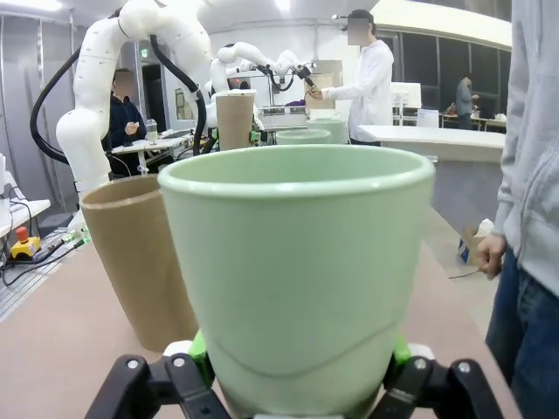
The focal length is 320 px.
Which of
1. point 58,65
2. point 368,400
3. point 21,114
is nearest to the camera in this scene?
point 368,400

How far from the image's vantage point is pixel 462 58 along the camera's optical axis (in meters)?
5.019

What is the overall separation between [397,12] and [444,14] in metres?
0.958

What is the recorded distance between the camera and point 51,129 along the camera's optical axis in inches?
115.52

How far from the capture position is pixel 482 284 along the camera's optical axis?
168.7 centimetres

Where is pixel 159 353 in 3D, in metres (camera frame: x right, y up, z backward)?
(-0.122, -0.136, -0.284)

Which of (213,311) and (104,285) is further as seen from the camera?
(104,285)

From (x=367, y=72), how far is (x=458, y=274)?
1.451m

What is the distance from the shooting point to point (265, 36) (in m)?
5.385

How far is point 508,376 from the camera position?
0.460 meters

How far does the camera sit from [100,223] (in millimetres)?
221

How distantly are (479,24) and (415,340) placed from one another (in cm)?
688.6

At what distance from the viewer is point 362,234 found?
0.202 ft

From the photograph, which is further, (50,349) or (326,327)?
(50,349)

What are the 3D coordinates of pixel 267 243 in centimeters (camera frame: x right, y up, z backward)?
(-0.2, -0.5, -6.1)

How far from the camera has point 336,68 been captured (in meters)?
5.558

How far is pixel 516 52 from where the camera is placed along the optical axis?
376 millimetres

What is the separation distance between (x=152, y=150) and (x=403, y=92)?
4.148m

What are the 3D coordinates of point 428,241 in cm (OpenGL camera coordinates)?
(118.1, -16.9, -229.3)

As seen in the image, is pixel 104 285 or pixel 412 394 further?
pixel 104 285

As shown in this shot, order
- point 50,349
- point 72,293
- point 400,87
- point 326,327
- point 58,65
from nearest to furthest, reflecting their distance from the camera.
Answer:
point 326,327 < point 50,349 < point 72,293 < point 58,65 < point 400,87

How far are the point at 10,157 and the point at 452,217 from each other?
4.550 meters

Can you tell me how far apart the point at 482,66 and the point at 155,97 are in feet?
22.470
